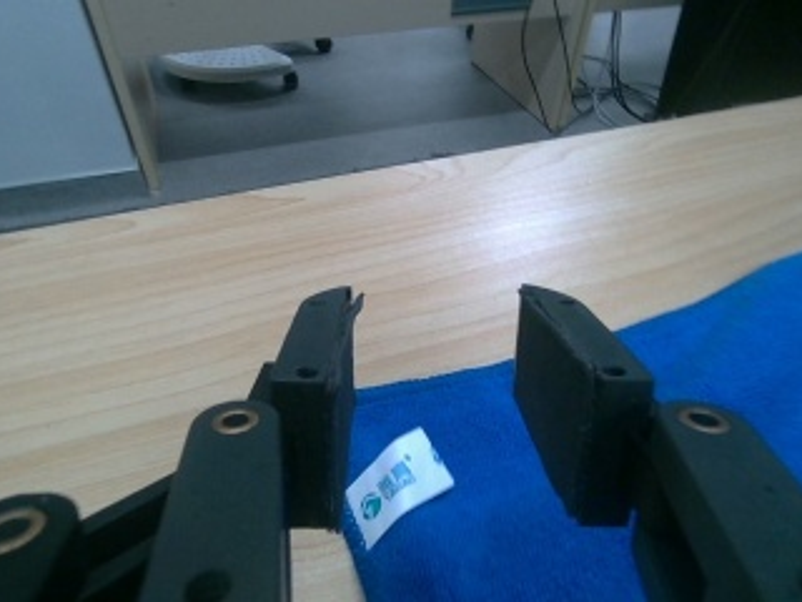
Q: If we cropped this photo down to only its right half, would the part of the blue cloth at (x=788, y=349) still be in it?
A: yes
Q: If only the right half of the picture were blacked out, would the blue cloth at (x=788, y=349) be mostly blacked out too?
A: yes
